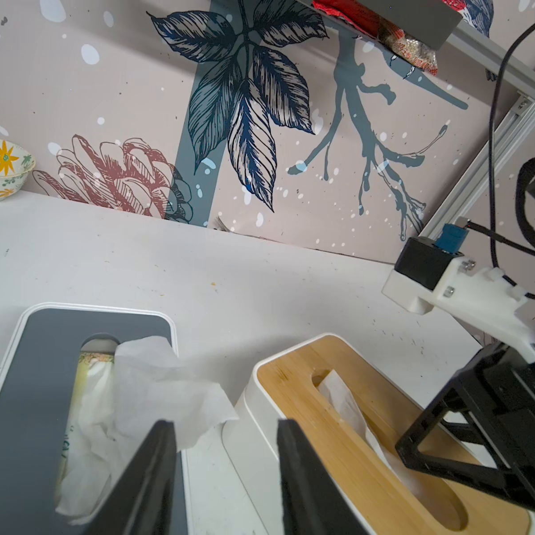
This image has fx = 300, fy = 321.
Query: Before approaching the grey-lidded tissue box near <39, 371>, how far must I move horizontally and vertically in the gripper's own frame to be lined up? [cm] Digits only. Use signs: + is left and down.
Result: +13.2, +7.0
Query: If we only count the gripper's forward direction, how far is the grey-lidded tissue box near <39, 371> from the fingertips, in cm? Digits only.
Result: 9.1
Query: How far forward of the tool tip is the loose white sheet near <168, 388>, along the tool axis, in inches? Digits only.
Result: 2.9
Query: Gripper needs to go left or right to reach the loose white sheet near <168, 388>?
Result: left
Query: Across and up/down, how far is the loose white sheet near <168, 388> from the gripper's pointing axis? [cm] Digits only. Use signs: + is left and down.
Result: +3.8, +6.6
